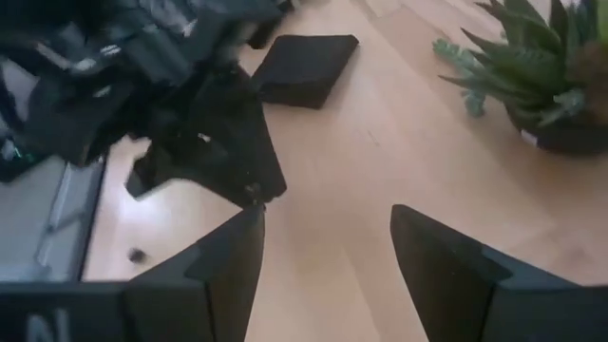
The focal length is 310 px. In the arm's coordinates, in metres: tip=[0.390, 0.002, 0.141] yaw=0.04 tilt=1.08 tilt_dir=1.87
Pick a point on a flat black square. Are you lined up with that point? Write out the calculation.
Flat black square: pixel (304, 66)
Where the gripper would land if lowered straight down: (409, 312)
Error right in the picture ≈ -0.060 m
Error up in the picture ≈ 0.274 m
Picture right, in the arm's axes = (cos(yaw), sin(yaw)) = (cos(0.04), sin(0.04)) = (0.999, 0.040)
Picture up, in the arm's axes = (-sin(yaw), cos(yaw)) = (-0.040, 0.999)
Move = error right × picture right + error up × picture up = -0.060 × (0.999, 0.040) + 0.274 × (-0.040, 0.999) = (-0.071, 0.271) m
New position = tip + move = (0.390, 0.002) + (-0.071, 0.271) = (0.319, 0.273) m
Length of the move = √((-0.071)² + 0.271²) = 0.280 m
Lined up (within 0.02 m)? 0.280 ≥ 0.02, so no
